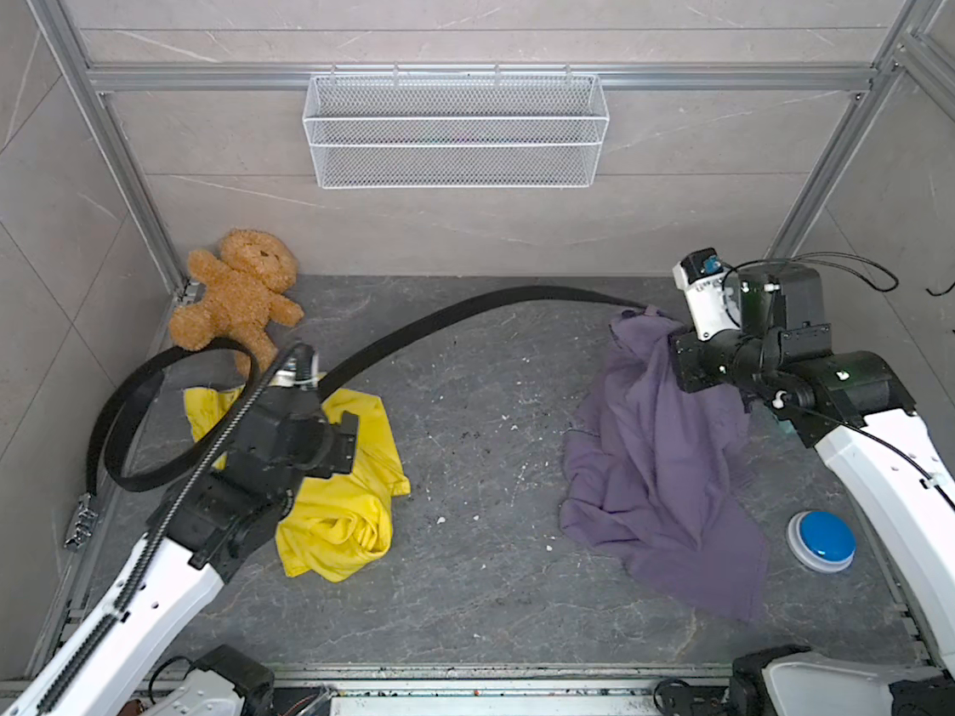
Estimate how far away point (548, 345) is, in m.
1.124
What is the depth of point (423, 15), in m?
0.878
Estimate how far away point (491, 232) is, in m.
1.184
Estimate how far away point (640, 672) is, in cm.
80.8
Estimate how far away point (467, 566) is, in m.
0.876
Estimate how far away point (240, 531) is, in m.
0.501
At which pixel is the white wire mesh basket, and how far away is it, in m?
(347, 131), 0.910 m
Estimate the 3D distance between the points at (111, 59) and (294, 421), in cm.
71.3
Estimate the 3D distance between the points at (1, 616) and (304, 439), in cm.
53.4
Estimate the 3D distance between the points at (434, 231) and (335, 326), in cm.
25.9
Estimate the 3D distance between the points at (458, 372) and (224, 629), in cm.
52.9
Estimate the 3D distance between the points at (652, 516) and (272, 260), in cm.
76.8
